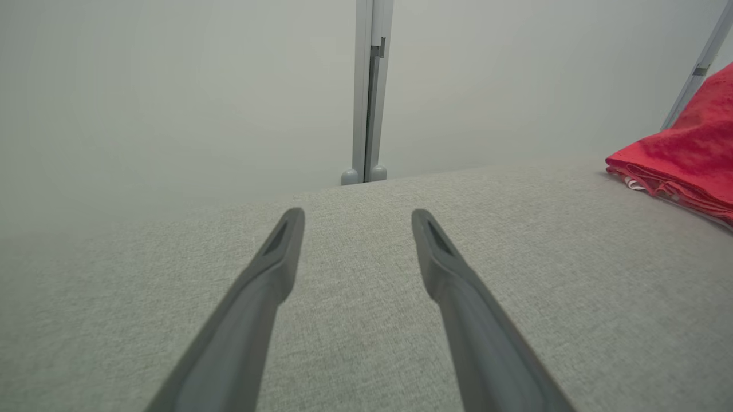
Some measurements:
Operator: How far into the scene is the pale wall near 172,86, counting from the camera? Reply in plain English.
Robot: The pale wall near 172,86 sits about 43.6 cm away.
Operator: Which is nearer to us in this shot, the surface at 311,169 or the surface at 288,351? Reply in plain English.
Robot: The surface at 288,351 is in front.
Operator: whether the surface at 588,147 is farther from the viewer than the grey metal post near 366,92
Yes or no?
Robot: Yes.
